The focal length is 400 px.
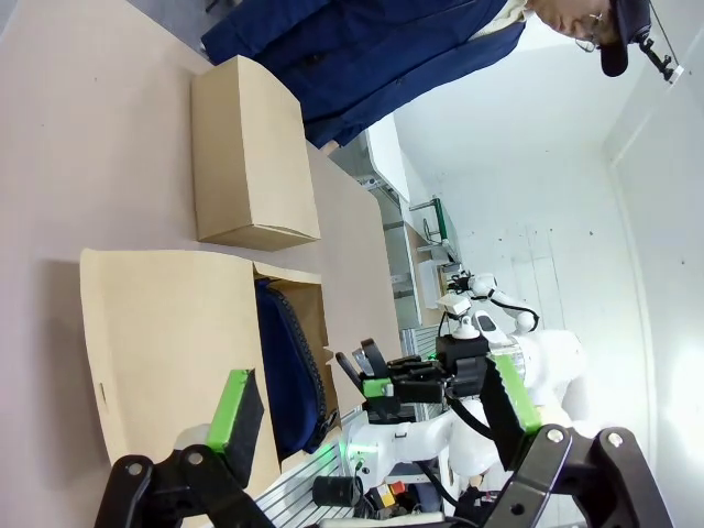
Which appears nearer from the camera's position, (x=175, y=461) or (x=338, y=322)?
(x=175, y=461)

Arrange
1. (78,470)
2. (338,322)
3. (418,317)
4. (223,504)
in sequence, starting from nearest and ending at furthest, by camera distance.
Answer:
(223,504), (78,470), (338,322), (418,317)

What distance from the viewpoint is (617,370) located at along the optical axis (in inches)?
107.89

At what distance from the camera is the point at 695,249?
6.603 feet

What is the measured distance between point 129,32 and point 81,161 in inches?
8.02

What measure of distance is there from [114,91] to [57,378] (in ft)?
1.026

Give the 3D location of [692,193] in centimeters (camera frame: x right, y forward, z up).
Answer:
(232.5, 197.1, 52.5)

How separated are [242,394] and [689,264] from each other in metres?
3.134

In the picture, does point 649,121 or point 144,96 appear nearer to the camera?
point 144,96

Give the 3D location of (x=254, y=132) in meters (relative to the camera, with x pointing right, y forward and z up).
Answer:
(-0.122, 0.471, 0.172)

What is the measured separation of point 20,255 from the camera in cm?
25.0

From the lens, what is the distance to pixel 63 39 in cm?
29.1

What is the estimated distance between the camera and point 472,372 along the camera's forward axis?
20.61 inches

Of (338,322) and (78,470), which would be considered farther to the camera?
(338,322)

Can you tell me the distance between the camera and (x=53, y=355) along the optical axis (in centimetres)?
26.6

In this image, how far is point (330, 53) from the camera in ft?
2.351

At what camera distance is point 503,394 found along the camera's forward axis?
112 mm

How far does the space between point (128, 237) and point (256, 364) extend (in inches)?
7.57

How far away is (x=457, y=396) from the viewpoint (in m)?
0.537

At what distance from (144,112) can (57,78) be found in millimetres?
130

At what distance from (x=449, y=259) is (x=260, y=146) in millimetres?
2451

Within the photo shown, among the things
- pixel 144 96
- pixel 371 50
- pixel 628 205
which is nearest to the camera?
pixel 144 96

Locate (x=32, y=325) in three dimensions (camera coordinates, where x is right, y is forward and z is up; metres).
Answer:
(-0.264, 0.252, -0.046)
